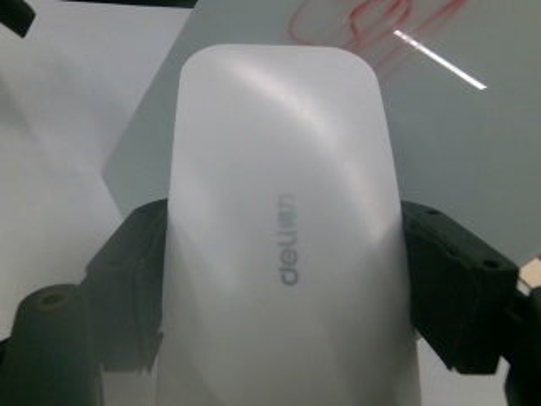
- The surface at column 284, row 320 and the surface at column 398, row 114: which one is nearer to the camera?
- the surface at column 284, row 320
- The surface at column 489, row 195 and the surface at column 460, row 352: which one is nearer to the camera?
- the surface at column 460, row 352
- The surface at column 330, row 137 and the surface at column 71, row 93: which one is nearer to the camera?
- the surface at column 330, row 137
